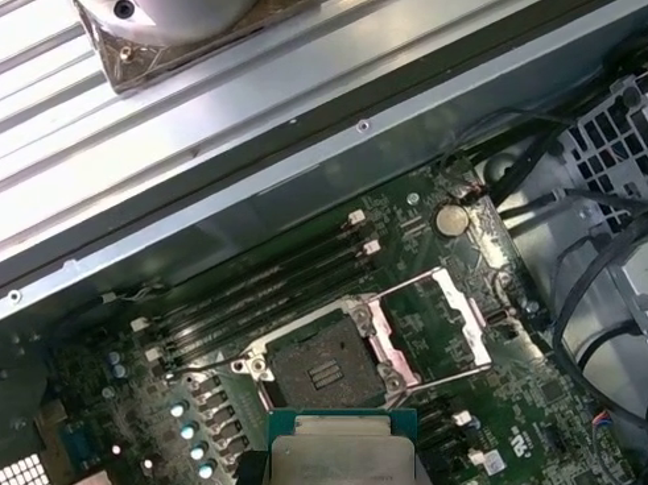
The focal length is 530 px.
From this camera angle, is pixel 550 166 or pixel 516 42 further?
pixel 550 166

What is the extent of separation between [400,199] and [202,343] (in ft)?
0.507

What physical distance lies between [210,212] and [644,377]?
12.02 inches

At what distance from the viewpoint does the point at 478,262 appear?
0.332 m

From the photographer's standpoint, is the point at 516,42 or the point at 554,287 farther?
the point at 554,287

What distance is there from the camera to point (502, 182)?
13.66 inches

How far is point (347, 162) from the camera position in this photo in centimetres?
24.9

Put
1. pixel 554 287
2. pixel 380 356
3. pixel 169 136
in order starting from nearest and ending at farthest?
1. pixel 380 356
2. pixel 554 287
3. pixel 169 136

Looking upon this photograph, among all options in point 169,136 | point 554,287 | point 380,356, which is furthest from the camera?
point 169,136

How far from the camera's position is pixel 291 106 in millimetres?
365

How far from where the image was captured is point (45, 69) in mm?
372

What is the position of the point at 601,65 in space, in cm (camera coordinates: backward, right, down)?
(-31.0, 16.0, -10.2)

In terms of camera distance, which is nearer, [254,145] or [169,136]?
[254,145]

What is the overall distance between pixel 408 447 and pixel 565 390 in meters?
0.213

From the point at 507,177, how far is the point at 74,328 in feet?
0.943

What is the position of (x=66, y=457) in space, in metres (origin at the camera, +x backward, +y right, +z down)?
(-0.299, -0.153, 0.128)

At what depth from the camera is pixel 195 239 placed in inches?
10.26

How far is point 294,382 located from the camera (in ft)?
1.046

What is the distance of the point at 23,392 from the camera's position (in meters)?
0.256

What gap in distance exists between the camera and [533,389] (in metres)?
0.322

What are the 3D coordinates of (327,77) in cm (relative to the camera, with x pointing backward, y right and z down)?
(-36.7, 0.3, -11.4)

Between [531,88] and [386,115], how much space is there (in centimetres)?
12.8

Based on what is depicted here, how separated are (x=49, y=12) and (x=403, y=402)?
14.43 inches
